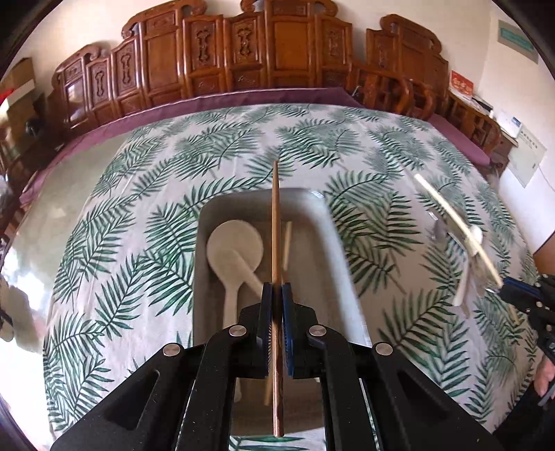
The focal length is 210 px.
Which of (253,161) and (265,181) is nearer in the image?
(265,181)

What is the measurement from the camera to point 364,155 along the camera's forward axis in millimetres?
348

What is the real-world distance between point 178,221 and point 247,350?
0.22 metres

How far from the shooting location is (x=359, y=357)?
0.07 meters

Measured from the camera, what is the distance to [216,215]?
0.673 feet

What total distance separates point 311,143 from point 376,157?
125 mm

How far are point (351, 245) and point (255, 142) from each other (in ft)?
0.84

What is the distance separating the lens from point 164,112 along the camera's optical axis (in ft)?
2.56

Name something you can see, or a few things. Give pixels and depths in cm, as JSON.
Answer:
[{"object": "white spoon", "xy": [236, 249], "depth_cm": 20.2}, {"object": "grey box", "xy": [318, 222], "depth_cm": 22.0}, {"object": "dark brown chopstick", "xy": [275, 222], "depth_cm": 14.3}, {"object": "pale chopstick", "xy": [287, 243], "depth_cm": 22.8}]

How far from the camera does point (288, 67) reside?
860 mm

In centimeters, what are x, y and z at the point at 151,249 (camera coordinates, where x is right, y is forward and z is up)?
(-15.3, 22.7, -1.7)

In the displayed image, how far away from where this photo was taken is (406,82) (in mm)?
500

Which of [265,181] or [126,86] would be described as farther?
[126,86]

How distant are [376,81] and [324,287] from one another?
0.94m

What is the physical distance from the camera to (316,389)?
0.482ft

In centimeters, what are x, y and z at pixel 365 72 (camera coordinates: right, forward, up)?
(42.2, 72.8, 77.8)

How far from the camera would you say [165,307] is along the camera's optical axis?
0.19 meters

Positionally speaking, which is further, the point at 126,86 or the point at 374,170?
the point at 126,86
